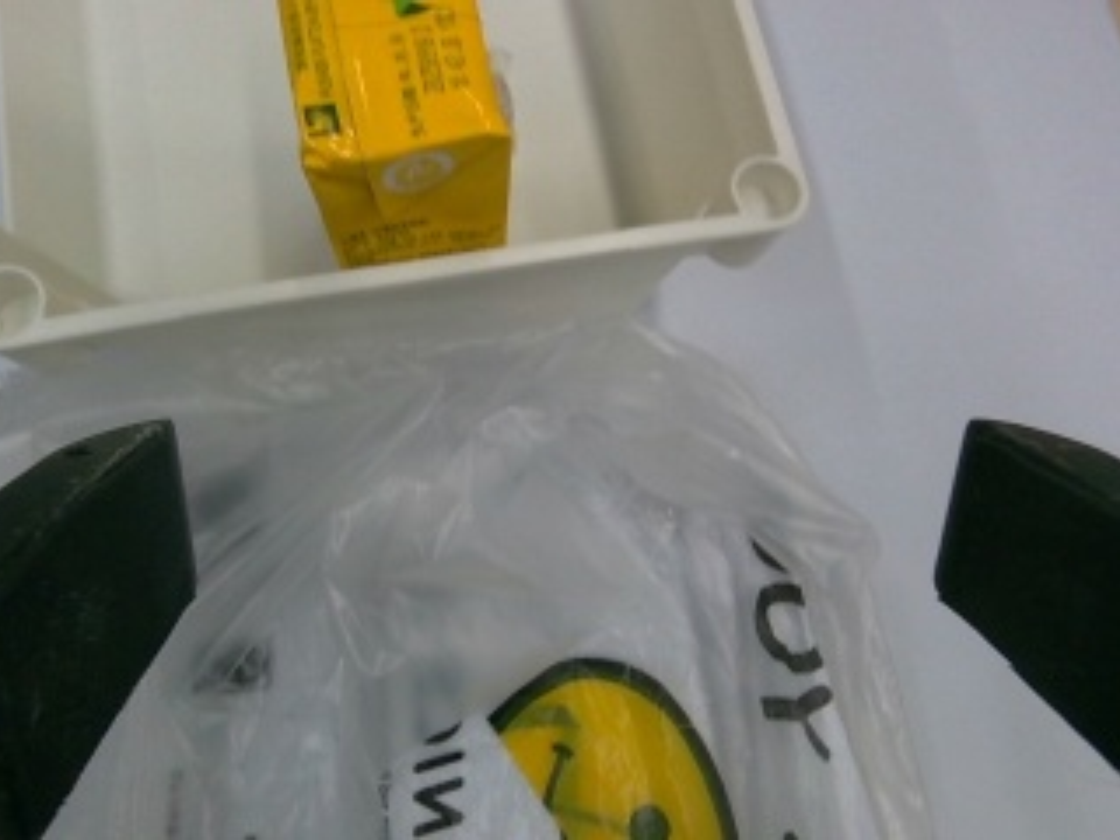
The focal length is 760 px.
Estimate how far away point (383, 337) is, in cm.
18.5
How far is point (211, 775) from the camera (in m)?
0.209
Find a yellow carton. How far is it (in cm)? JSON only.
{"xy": [404, 131], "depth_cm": 14.2}
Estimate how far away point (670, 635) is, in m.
0.228
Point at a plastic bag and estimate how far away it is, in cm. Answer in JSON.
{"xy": [533, 554], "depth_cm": 22.8}
